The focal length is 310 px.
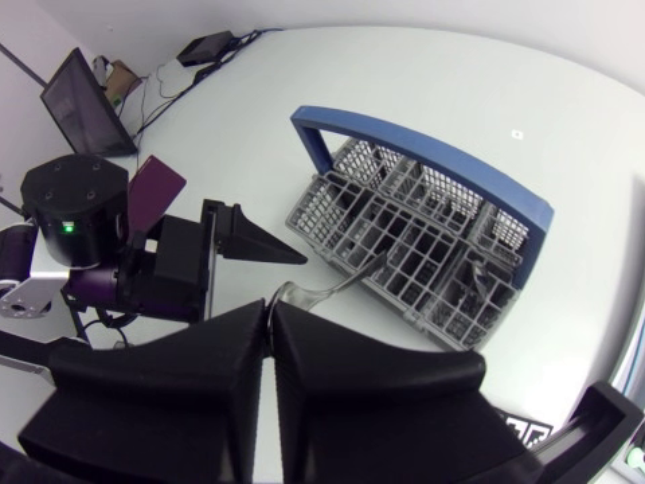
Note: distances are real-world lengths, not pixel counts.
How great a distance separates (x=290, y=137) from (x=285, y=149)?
2.9cm

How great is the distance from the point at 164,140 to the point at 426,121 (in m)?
0.67

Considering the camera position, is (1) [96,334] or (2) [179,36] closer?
(1) [96,334]

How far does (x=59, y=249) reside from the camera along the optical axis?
132 mm

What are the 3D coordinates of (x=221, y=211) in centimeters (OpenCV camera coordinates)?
(-8.5, -2.5, 24.7)

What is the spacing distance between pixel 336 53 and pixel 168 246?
0.63m

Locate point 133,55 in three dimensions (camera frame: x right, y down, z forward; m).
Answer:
(-1.111, -1.149, 1.348)

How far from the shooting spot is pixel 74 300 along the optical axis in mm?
177

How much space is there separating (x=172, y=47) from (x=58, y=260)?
1.47 metres

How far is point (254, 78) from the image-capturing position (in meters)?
0.68

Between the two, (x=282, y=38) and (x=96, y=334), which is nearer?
(x=96, y=334)

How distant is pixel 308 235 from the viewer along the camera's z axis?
290 mm

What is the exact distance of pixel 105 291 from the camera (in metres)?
0.17

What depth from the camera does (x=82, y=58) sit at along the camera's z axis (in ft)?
1.68

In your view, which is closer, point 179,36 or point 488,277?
point 488,277

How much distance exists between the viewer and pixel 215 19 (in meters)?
0.83

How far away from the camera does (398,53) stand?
0.53m

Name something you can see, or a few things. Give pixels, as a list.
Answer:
- utensil (300,296)
